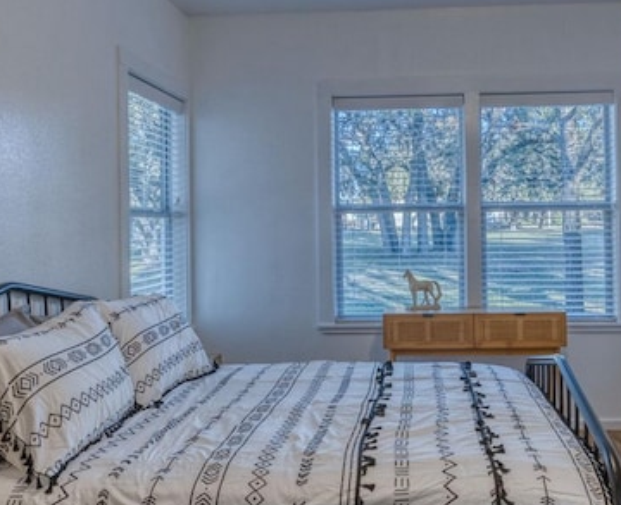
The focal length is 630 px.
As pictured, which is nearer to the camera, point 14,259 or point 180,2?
point 14,259

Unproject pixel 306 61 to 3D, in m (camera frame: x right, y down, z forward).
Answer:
(-0.02, -1.27, 4.27)

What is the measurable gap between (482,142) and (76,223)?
8.43 ft

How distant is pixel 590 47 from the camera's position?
4025 millimetres

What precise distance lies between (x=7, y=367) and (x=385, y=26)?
10.9 ft

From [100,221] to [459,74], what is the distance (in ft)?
7.98

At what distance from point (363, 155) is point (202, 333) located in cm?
164

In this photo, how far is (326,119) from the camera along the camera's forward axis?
428cm

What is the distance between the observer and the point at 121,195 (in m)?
3.40

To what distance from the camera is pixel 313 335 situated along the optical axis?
4263mm

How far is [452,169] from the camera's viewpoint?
13.8ft

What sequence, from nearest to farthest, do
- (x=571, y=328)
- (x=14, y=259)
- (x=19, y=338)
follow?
(x=19, y=338)
(x=14, y=259)
(x=571, y=328)

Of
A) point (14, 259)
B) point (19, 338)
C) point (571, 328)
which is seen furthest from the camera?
point (571, 328)

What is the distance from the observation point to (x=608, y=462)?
1.55m

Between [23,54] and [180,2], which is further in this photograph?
[180,2]

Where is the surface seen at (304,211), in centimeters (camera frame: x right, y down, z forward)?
(-3, -28, 428)

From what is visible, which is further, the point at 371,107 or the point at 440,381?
the point at 371,107

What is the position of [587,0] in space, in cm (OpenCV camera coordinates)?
(178, -161, 396)

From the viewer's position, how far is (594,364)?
3.99m

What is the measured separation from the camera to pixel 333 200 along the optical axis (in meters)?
4.32

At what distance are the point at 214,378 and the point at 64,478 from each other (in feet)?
3.81

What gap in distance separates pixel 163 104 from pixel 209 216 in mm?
805

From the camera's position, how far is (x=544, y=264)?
413cm
